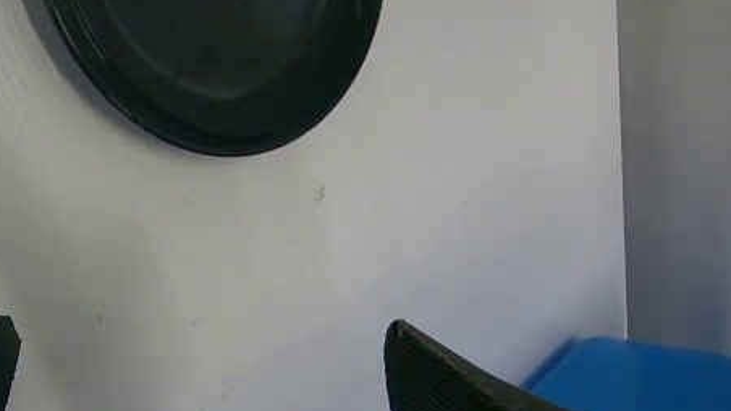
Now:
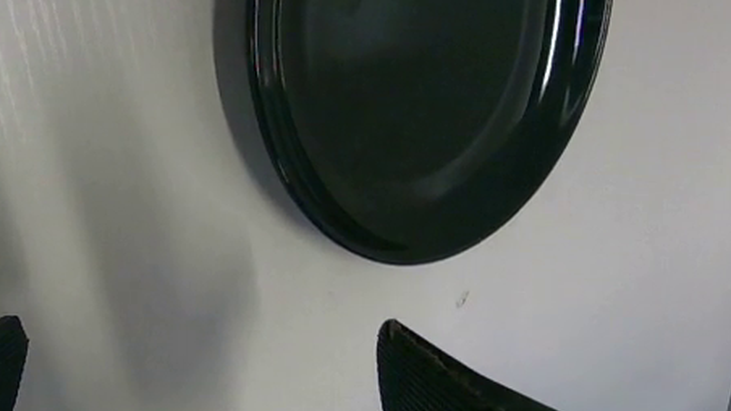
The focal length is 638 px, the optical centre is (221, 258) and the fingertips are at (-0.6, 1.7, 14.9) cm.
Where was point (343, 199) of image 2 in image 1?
[182, 112]
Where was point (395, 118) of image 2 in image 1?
[207, 28]
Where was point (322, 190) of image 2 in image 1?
[162, 112]
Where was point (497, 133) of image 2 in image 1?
[307, 24]
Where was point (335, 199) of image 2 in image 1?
[175, 116]
